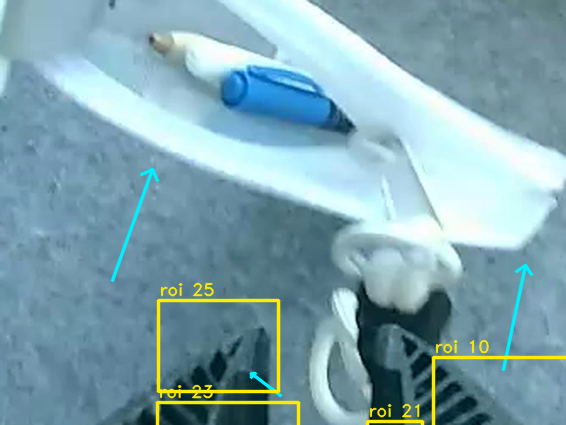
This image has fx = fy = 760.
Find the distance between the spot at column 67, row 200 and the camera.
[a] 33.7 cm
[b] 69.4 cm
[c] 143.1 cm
[a]
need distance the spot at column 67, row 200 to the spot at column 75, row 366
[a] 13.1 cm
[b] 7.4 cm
[b]
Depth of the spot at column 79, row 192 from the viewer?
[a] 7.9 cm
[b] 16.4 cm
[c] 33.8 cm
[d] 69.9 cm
[c]
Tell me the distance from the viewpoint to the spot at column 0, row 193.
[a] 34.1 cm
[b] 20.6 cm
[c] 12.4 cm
[a]
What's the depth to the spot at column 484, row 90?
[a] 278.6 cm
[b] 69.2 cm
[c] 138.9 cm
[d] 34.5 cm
[d]
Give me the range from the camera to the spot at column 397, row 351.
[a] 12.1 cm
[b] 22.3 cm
[a]
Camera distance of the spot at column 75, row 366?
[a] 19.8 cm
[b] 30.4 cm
[b]
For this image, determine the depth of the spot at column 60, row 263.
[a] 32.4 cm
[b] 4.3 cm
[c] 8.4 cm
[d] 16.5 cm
[a]
